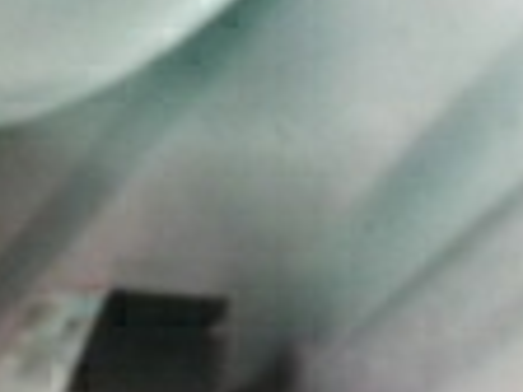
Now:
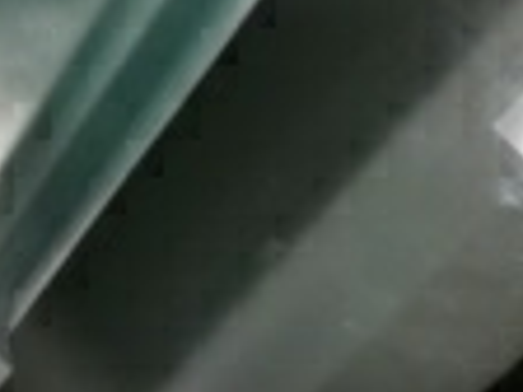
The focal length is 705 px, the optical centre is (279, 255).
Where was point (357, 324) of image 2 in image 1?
out of view
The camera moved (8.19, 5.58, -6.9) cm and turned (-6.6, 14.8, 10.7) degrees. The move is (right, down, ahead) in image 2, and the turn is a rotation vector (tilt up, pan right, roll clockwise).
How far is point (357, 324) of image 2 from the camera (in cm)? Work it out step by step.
In image 1: out of view, so can't triangulate
Depth by eye ~ 18.1 cm
